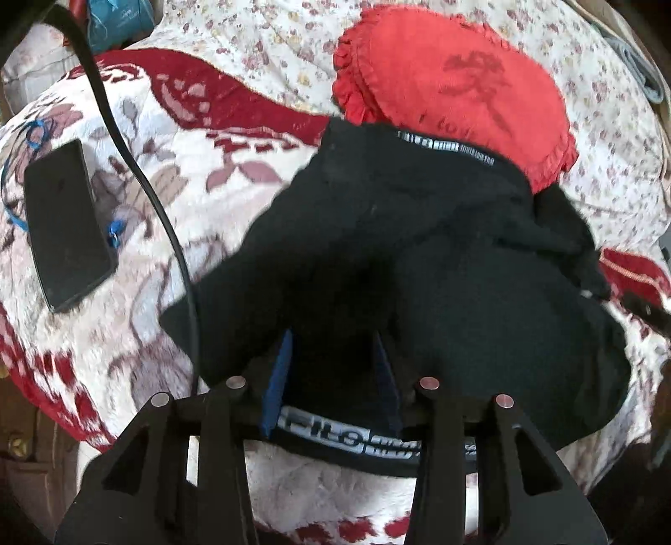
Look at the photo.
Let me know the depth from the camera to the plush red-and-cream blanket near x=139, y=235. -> ~0.160 metres
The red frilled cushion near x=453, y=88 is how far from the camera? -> ~0.234 metres
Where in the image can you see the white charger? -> I don't see any white charger in this image.
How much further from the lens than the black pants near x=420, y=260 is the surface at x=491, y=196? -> ~0.049 metres
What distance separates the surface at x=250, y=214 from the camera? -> ~0.185 metres
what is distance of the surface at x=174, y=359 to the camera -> ~0.123 metres
